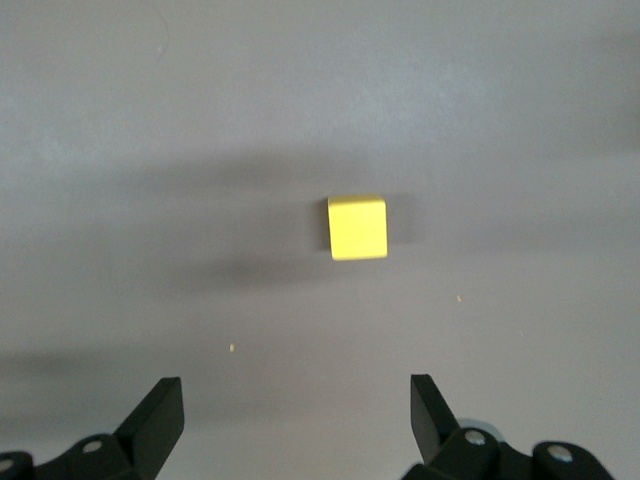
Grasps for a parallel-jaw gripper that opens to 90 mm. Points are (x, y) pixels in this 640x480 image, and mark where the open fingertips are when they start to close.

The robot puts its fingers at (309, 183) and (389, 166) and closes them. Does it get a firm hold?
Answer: No

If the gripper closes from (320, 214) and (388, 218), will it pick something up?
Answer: Yes

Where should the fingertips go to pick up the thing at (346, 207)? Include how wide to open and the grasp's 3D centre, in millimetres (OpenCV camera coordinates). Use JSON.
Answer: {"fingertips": [[317, 226], [392, 221]], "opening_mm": 69, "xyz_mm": [30, -16, 356]}

